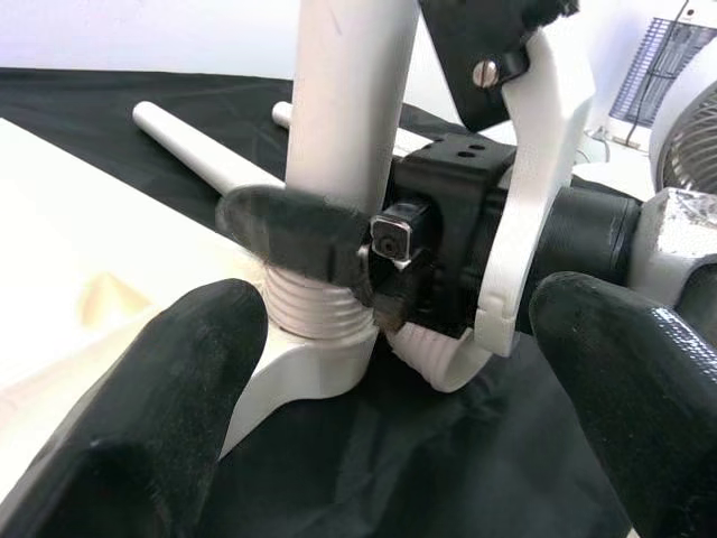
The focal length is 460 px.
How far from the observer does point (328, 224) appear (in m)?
0.14

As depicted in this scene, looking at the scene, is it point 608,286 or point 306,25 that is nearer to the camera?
point 608,286

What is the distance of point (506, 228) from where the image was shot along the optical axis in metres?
0.12

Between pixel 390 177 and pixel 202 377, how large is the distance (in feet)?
0.34

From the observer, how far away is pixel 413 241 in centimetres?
12.4

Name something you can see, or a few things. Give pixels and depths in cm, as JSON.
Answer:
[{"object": "corner socket", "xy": [309, 309], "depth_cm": 17.5}]

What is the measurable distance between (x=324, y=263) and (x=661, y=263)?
3.44 inches

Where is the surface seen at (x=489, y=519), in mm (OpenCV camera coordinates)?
(48, 98, 179)

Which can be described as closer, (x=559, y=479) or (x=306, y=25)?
(x=306, y=25)

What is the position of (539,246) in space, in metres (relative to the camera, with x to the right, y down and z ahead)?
(0.046, -0.006, 0.123)

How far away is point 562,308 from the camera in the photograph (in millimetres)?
87

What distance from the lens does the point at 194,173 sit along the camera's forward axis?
0.40 meters

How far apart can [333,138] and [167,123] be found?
0.33m

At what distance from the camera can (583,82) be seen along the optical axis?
11.2 centimetres

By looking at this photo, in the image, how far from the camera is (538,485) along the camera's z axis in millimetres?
198

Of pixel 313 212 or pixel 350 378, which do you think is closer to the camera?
pixel 313 212

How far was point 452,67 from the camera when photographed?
4.47 inches

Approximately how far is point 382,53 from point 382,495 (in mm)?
159
